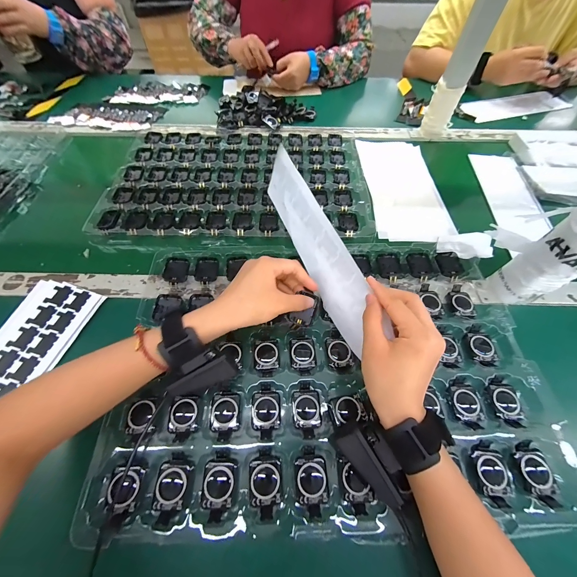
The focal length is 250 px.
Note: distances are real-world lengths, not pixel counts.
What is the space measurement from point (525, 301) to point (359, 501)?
0.34 meters

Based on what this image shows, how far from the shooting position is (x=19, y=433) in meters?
0.19

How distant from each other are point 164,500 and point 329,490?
161mm

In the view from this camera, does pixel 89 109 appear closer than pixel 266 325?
No

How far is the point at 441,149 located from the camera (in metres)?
0.75

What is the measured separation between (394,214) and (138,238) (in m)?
0.46

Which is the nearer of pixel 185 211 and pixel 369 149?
pixel 185 211

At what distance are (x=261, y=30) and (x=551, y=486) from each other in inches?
42.95

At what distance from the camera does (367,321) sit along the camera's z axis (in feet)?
0.80

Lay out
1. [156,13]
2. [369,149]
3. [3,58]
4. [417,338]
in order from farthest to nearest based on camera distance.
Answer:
[156,13] > [3,58] > [369,149] > [417,338]

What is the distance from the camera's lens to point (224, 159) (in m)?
0.53

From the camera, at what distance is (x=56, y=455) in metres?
0.29

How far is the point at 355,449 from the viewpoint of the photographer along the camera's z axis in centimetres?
23.9

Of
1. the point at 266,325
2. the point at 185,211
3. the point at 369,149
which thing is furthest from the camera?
the point at 369,149

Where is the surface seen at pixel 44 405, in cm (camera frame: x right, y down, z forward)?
(-19.3, 9.2, 19.9)

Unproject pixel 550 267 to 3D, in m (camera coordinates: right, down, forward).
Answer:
(0.307, -0.025, 0.294)

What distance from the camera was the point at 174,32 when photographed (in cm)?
172.3

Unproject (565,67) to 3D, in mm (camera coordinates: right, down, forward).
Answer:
(678, -544, 609)

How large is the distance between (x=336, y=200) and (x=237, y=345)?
1.046ft

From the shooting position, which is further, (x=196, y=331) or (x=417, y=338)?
(x=196, y=331)

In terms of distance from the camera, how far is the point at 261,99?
62.2 cm

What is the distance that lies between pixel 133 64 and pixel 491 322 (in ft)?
8.35

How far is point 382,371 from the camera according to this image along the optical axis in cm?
21.9
